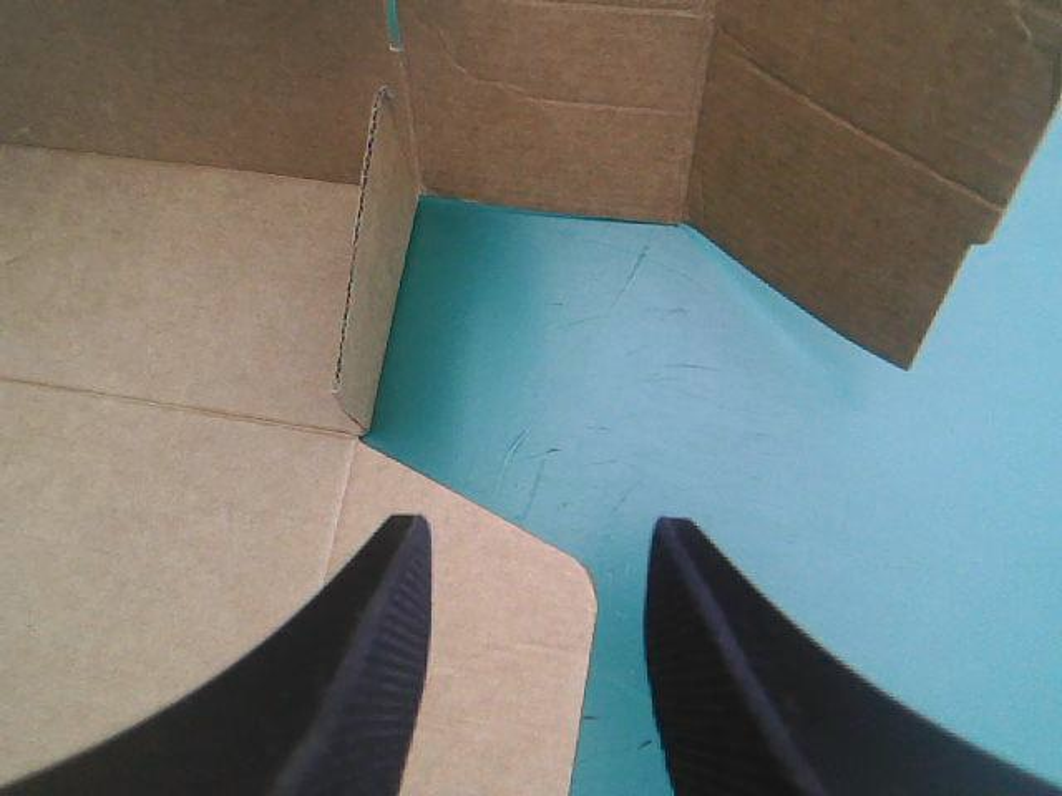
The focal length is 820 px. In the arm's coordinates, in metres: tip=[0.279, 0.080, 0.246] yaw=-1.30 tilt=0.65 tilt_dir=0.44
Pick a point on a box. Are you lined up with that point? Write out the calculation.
Box: pixel (201, 499)
Going straight down, the gripper lands at: (589, 584)
Gap right in the picture ≈ -0.144 m
Gap up in the picture ≈ 0.028 m
Picture right, in the arm's axes = (cos(yaw), sin(yaw)) = (cos(-1.30), sin(-1.30)) = (0.267, -0.964)
Picture up, in the arm's axes = (-sin(yaw), cos(yaw)) = (0.964, 0.267)
Move = gap right × picture right + gap up × picture up = -0.144 × (0.267, -0.964) + 0.028 × (0.964, 0.267) = (-0.011, 0.146) m
Goal = tip + move = (0.279, 0.080) + (-0.011, 0.146) = (0.268, 0.226) m
Distance to move = √((-0.011)² + 0.146²) = 0.146 m
Lined up (within 0.02 m)? 0.146 ≥ 0.02, so no
